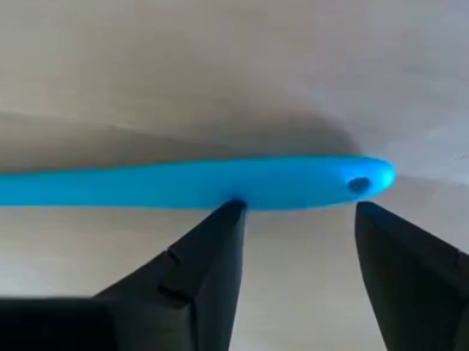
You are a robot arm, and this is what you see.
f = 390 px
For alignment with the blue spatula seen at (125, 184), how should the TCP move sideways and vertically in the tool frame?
Move 0.049 m to the left and 0.011 m up.
